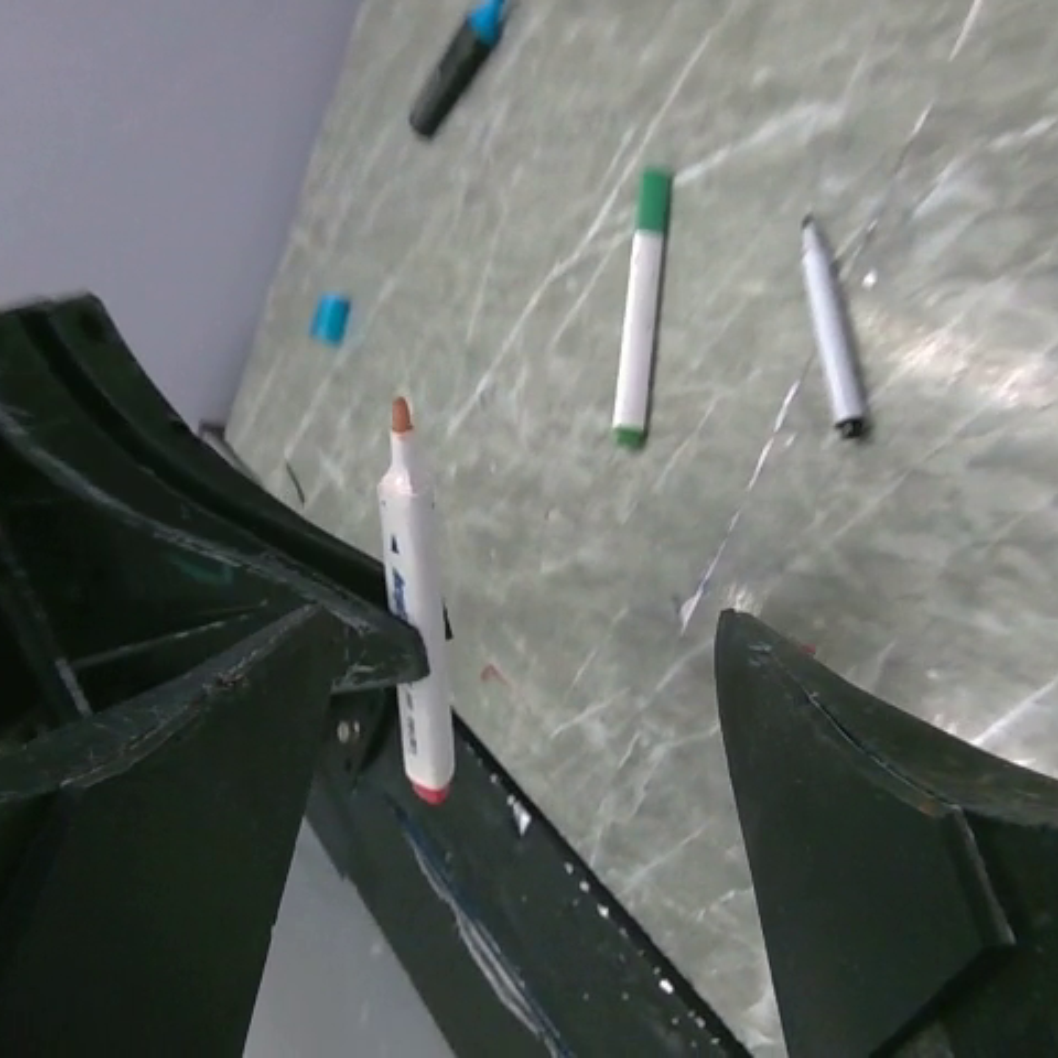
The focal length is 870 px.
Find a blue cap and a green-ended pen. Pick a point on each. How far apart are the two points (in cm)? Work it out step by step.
Blue cap: pixel (329, 318), depth ≈ 58.7 cm
Green-ended pen: pixel (653, 208), depth ≈ 37.6 cm
Gap across the image ≈ 19.4 cm
Depth gap = 58.7 - 37.6 = 21.1 cm
Straight-line distance = √(gap across the image² + depth gap²) = √(19.4² + 21.1²) = 28.7 cm
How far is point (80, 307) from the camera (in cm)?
20.6
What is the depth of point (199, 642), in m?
0.202
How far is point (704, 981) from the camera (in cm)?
31.2
